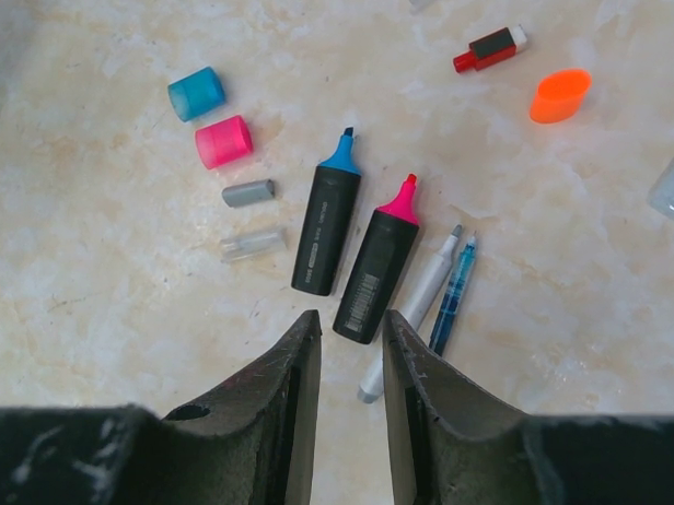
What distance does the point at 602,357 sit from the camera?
239mm

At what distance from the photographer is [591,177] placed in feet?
0.817

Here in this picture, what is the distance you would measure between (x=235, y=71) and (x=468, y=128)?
0.515 feet

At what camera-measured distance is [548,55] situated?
0.856 ft

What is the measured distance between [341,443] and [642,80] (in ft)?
0.863

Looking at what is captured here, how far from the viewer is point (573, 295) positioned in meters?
0.246

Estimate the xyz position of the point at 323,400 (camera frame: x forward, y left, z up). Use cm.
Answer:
(27.9, 0.8, -8.7)

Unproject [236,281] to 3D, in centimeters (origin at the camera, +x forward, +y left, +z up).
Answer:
(30.1, 6.2, -1.8)

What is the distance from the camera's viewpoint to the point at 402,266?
26.5 centimetres

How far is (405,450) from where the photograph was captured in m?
0.090

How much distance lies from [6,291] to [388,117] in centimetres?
29.8

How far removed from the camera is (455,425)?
0.208ft

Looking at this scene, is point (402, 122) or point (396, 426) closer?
point (396, 426)

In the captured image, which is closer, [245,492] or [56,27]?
[245,492]

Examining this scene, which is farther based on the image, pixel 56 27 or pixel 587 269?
pixel 56 27

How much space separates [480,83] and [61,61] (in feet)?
0.984

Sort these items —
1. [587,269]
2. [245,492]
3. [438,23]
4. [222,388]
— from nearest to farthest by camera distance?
[245,492]
[222,388]
[587,269]
[438,23]

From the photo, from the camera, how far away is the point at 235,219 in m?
0.306

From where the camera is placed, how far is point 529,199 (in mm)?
257

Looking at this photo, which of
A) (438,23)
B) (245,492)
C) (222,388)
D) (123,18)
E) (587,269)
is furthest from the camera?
(123,18)

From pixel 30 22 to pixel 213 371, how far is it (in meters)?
0.300

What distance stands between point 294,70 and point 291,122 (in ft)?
0.113

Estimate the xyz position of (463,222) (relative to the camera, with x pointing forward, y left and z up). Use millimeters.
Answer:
(266, -72, 17)
